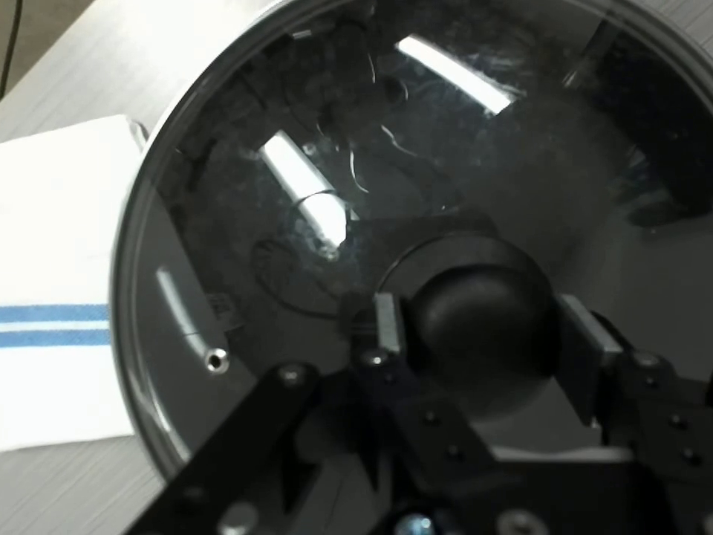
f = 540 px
i need the depth for the surface at [517, 131]
Answer in centimetres. Approx. 20.2 centimetres
i need the depth for the lid at [550, 134]
Answer in centimetres. Approx. 20.2 centimetres
i need the depth for the surface at [152, 377]
Answer in centimetres. Approx. 21.5 centimetres
i need the depth for the surface at [350, 32]
Answer in centimetres. Approx. 20.0 centimetres
